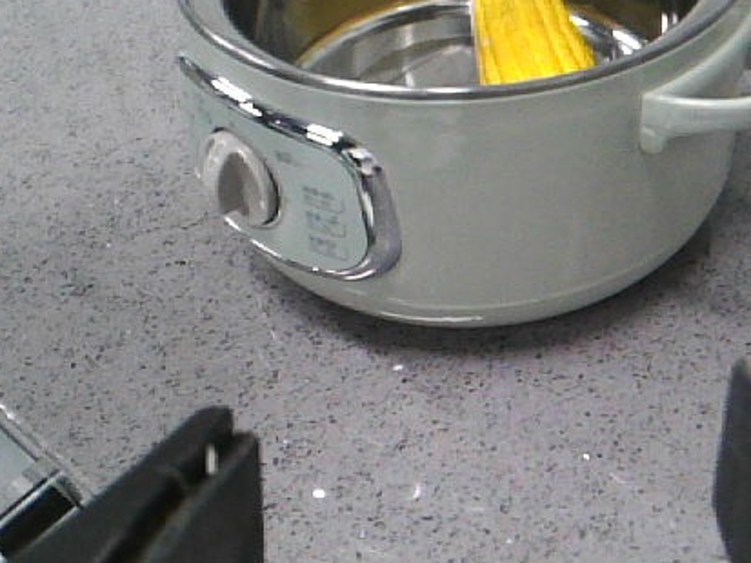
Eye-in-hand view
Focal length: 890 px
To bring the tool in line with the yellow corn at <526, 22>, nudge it right.
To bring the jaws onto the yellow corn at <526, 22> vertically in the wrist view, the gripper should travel 0.013 metres up.
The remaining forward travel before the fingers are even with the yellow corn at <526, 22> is 0.306 metres.
